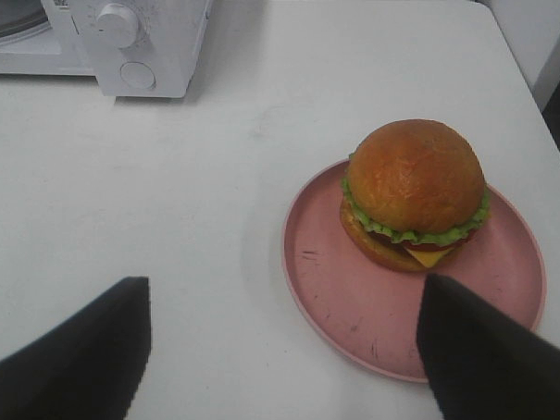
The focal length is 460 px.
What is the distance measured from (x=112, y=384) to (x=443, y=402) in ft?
0.240

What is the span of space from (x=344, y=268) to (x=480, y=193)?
12.2 cm

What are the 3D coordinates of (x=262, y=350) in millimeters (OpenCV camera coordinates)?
(-13, 106, 357)

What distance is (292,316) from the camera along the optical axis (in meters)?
0.373

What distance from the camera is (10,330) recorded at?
0.372 meters

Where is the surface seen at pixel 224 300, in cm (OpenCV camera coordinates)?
(-4.5, 7.4, 38.2)

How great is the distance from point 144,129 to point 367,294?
298mm

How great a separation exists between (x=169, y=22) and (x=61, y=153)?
0.583ft

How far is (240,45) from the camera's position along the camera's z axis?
0.601 meters

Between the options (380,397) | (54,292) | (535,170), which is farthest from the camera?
(535,170)

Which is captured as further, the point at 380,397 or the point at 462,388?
the point at 380,397

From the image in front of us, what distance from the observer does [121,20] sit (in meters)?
0.421

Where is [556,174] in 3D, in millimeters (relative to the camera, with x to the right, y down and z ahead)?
(276, -36, 462)

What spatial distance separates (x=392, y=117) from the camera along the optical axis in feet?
1.687

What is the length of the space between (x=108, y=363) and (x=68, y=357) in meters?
0.017

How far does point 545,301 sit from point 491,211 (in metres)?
0.088

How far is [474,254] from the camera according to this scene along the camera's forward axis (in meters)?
0.392

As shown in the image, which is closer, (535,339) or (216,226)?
(535,339)

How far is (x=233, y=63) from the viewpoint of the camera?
0.577m

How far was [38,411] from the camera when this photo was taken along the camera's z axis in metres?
0.069

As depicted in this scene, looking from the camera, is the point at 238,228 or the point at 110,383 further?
the point at 238,228

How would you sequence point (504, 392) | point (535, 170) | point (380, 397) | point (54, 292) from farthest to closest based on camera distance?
1. point (535, 170)
2. point (54, 292)
3. point (380, 397)
4. point (504, 392)

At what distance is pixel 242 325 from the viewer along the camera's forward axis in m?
0.369
